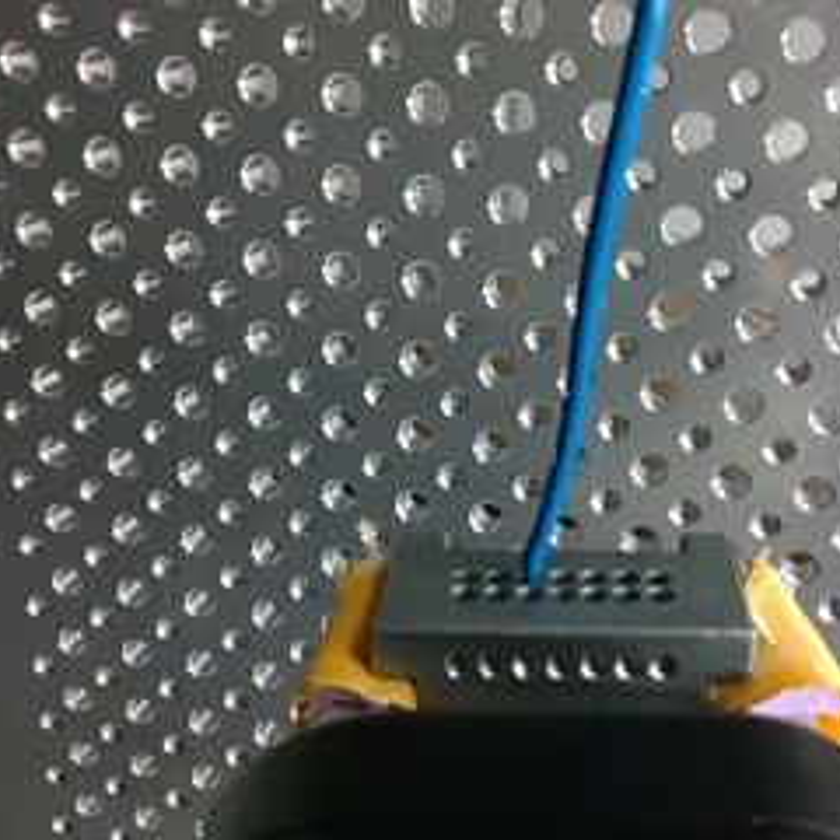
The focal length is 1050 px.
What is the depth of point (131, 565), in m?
0.30
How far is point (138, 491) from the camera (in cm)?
28.8
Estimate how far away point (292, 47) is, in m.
0.24
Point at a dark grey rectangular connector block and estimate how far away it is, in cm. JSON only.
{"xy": [617, 638], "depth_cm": 11.3}
